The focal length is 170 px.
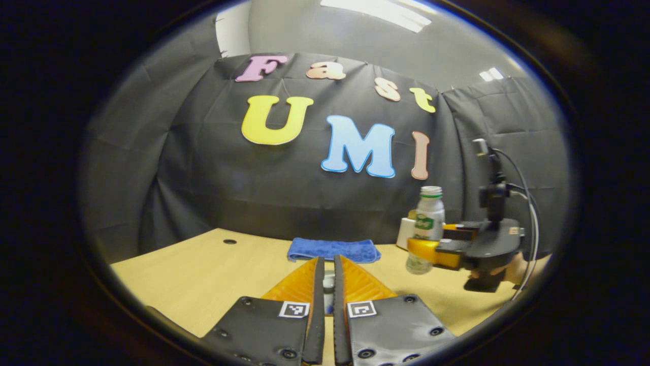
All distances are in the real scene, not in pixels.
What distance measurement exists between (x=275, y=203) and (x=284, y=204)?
0.130ft

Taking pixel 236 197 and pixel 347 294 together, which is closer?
pixel 347 294

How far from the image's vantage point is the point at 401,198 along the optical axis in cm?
79.0

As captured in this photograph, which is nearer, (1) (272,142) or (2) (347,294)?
(2) (347,294)

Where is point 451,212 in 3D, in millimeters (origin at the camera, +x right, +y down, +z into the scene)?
(792, 178, 779)

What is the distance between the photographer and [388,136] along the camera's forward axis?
31.81 inches

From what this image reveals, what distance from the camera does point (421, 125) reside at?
0.866 meters

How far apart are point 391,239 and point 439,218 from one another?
0.625 metres

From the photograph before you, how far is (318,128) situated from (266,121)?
0.889 feet

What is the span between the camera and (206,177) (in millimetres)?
654

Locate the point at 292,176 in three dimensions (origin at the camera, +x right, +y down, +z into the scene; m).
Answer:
(-0.148, -0.059, 0.720)

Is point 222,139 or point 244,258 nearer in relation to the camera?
point 244,258

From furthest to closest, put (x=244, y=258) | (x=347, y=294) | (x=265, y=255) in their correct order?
1. (x=265, y=255)
2. (x=244, y=258)
3. (x=347, y=294)

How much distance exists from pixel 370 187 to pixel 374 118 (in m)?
0.447

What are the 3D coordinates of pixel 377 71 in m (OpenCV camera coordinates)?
(0.395, -1.002, 0.883)

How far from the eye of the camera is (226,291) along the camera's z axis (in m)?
0.244

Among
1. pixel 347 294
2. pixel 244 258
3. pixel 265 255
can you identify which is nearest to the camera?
pixel 347 294

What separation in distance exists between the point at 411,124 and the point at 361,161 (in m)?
0.489

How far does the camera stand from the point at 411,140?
2.746 feet

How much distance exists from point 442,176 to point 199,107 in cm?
160.3

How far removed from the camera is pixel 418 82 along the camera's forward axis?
0.934 metres

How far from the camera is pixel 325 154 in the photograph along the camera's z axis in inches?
29.54

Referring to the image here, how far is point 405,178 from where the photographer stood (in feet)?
2.635
